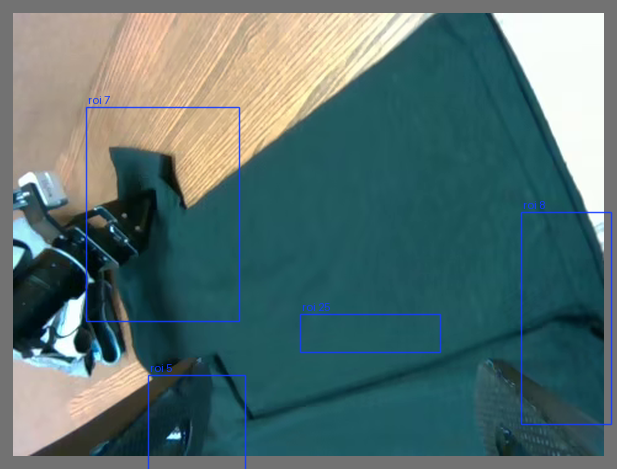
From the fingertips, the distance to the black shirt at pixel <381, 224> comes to 23.2 cm.
